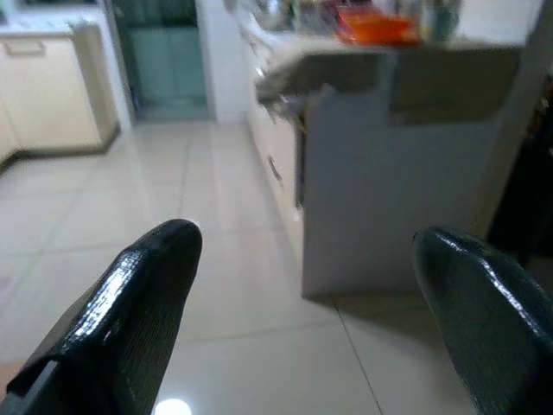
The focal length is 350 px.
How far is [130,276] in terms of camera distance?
7.2cm

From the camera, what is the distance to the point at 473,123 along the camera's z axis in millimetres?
889

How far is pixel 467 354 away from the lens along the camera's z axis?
7.4 cm

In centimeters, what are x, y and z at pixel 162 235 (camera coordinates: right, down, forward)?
(-2.7, 0.7, 8.2)

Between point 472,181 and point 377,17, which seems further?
point 472,181

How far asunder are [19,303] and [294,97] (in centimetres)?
105.4

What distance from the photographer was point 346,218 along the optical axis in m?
0.98

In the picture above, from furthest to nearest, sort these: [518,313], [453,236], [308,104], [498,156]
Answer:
[498,156], [308,104], [453,236], [518,313]

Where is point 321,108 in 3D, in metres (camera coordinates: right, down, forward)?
(0.096, -0.226, 0.815)

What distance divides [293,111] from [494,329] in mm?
721

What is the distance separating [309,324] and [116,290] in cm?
102.1

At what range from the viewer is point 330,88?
0.77 meters

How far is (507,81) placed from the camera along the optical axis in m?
0.85

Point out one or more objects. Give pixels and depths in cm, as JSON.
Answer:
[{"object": "orange bowl", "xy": [373, 23], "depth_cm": 78.1}]

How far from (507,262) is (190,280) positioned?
70mm

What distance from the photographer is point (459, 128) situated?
89.0 centimetres

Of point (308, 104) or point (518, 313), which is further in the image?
point (308, 104)

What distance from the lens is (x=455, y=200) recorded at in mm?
1010
